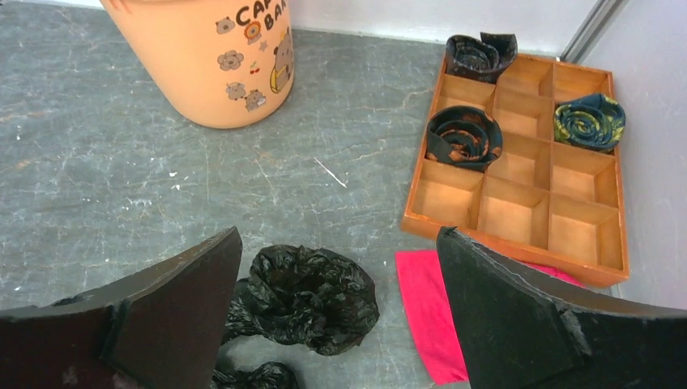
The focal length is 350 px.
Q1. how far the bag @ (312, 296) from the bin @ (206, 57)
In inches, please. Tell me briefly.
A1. The straight-line distance between the bag @ (312, 296) and the bin @ (206, 57) is 11.8 in.

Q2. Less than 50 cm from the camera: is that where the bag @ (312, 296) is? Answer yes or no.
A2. yes

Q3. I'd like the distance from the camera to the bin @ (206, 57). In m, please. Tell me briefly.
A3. The estimated depth of the bin @ (206, 57) from the camera is 0.410 m.

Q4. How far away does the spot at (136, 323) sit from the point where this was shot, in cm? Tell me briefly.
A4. The spot at (136, 323) lies at roughly 7.5 cm from the camera.

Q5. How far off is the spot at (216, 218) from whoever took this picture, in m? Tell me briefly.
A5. In this image, the depth of the spot at (216, 218) is roughly 0.476 m.

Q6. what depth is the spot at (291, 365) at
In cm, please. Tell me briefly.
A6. The spot at (291, 365) lies at roughly 38.9 cm from the camera.

